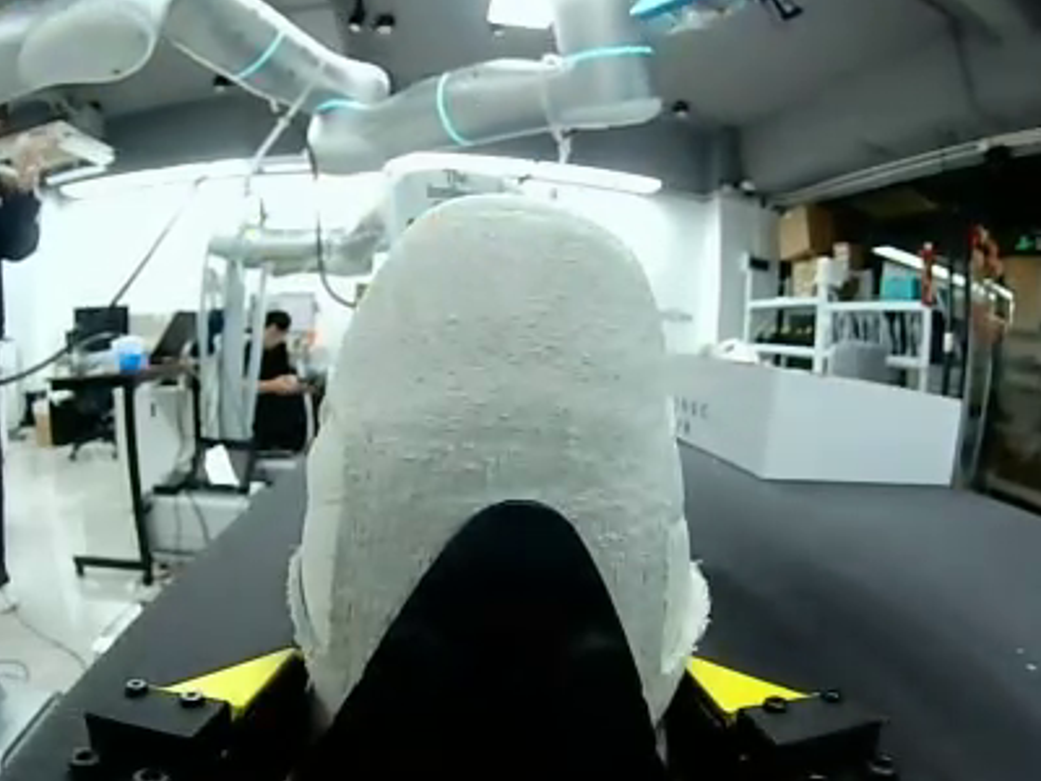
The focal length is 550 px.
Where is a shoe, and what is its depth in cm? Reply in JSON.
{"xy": [498, 376], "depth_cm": 8.1}
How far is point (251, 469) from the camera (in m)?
1.836
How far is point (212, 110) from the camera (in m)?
3.835
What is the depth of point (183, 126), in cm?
382.6
